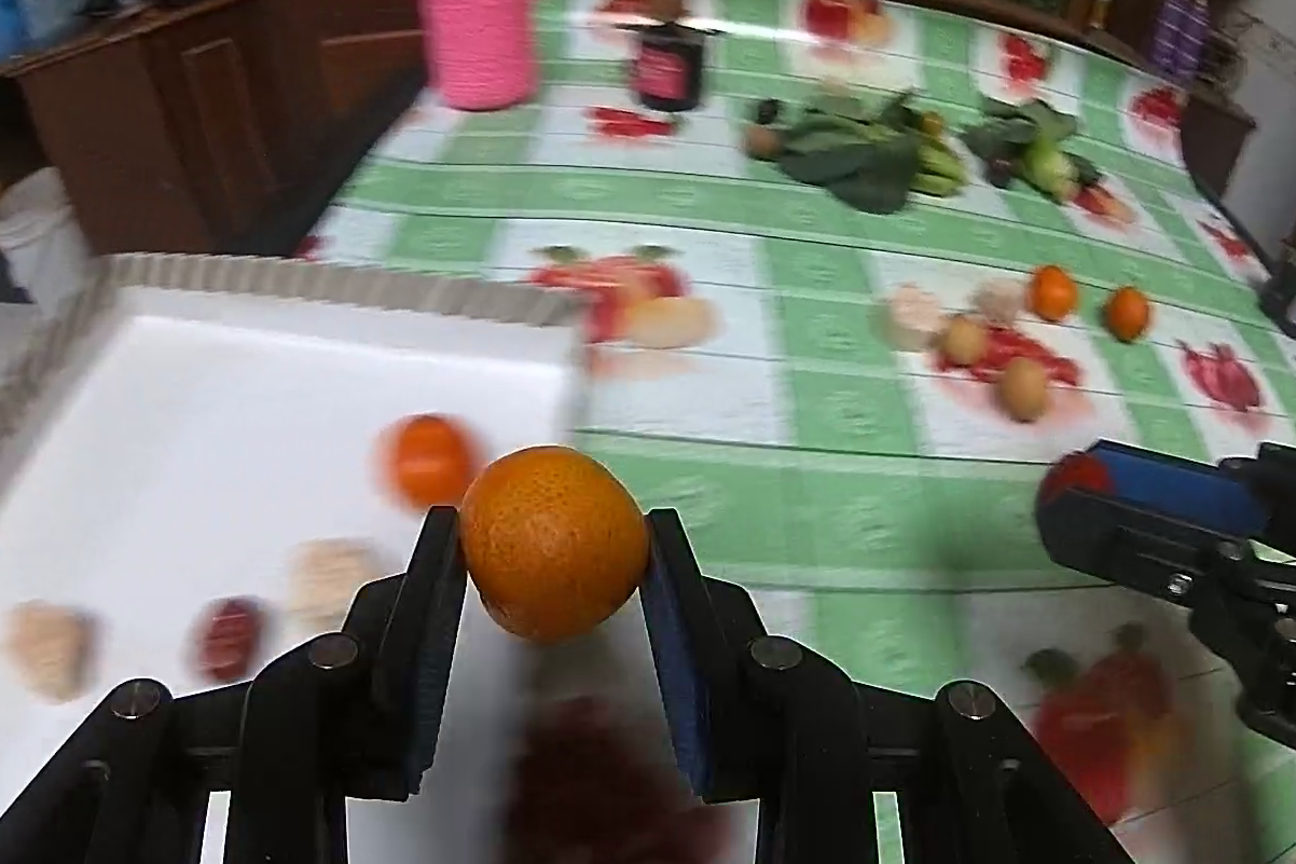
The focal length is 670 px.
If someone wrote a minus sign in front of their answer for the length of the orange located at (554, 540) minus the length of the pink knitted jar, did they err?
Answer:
no
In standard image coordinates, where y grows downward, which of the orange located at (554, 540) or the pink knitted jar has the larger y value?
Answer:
the orange
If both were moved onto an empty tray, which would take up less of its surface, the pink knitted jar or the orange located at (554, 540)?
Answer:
the orange
